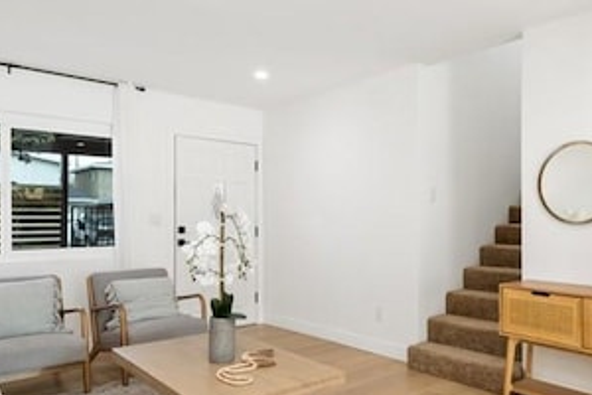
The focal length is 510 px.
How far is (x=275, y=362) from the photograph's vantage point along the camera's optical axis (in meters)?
2.61

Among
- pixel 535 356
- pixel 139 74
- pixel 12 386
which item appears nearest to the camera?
pixel 535 356

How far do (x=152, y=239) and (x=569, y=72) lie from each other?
3.98 metres

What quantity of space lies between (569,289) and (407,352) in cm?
160

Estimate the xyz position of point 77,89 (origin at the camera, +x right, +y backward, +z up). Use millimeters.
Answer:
(-1878, -4931, 943)

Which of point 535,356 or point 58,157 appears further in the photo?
point 58,157

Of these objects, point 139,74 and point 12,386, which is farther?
point 139,74

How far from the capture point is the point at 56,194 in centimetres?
487

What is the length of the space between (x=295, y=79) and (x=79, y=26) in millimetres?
1787

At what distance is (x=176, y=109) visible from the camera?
541 centimetres

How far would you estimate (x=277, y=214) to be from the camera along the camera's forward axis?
226 inches

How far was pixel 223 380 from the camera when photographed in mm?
2353

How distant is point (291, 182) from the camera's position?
18.2ft

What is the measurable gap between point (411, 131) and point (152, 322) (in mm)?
2529

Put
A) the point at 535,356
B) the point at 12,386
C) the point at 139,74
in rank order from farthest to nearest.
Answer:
the point at 139,74 → the point at 12,386 → the point at 535,356

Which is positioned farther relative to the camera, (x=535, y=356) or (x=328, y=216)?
(x=328, y=216)

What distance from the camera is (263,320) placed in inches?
231

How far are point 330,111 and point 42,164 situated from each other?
102 inches

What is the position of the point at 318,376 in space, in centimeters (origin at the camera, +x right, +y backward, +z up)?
(13, -237, -85)

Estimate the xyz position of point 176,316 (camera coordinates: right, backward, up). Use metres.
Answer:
(-0.89, -4.13, -0.95)

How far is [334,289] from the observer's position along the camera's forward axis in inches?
193

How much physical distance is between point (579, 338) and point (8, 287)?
3753mm

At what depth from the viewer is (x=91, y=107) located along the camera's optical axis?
4977 millimetres
